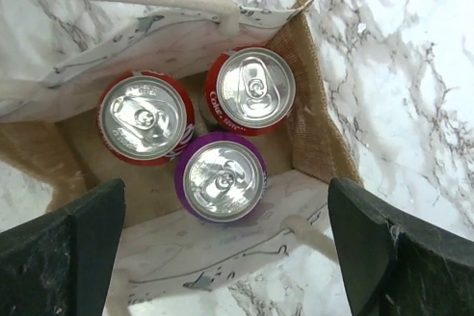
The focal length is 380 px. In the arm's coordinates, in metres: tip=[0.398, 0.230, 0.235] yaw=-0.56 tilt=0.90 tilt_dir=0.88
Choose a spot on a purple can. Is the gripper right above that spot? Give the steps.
Purple can: pixel (222, 179)
Where the gripper would land: (204, 166)
Error right in the picture: about 0.011 m
Error up in the picture: about -0.008 m
Picture right, in the arm's axes = (cos(yaw), sin(yaw)) = (cos(-0.56), sin(-0.56)) = (0.847, -0.531)
Picture up, in the arm's axes = (-sin(yaw), cos(yaw)) = (0.531, 0.847)
Move = error right * picture right + error up * picture up = 0.011 * (0.847, -0.531) + (-0.008) * (0.531, 0.847) = (0.005, -0.013) m
Target = tip + move = (0.398, 0.230) + (0.005, -0.013) = (0.403, 0.217) m
Length of the move = sqrt(0.005^2 + (-0.013)^2) = 0.014 m
Lined up (within 0.02 m)? 0.014 < 0.02, so yes
